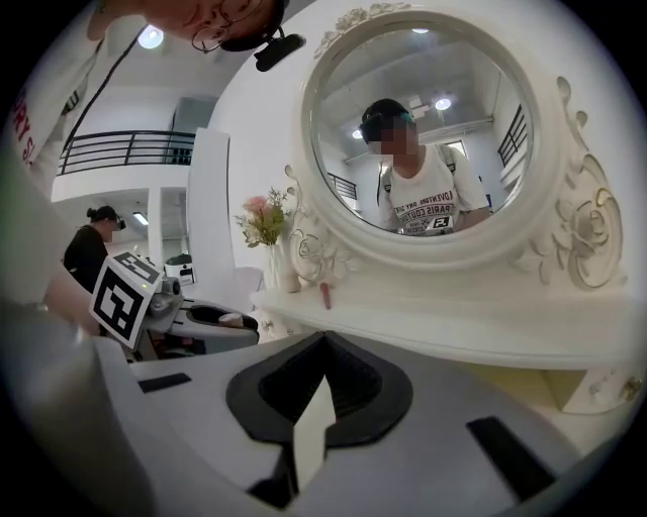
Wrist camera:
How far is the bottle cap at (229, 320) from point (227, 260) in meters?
0.939

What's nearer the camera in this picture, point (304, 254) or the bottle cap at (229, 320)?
bottle cap at (229, 320)

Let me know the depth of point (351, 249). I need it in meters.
0.292

